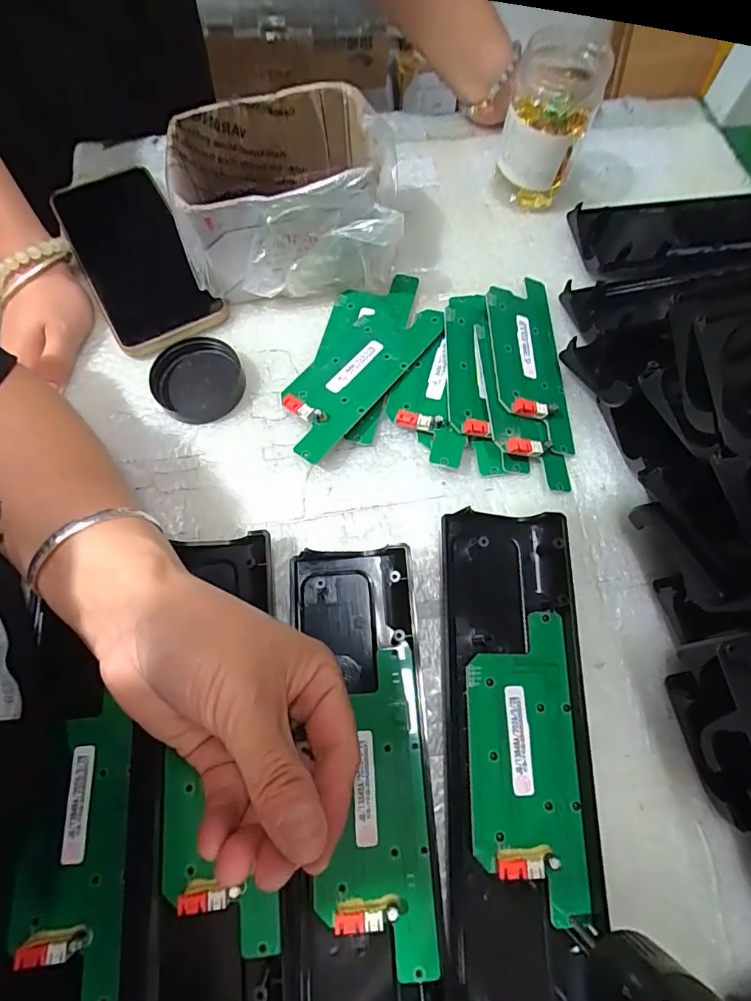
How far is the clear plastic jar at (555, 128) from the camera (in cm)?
34.2
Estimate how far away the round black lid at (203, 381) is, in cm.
31.6
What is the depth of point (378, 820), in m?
0.226
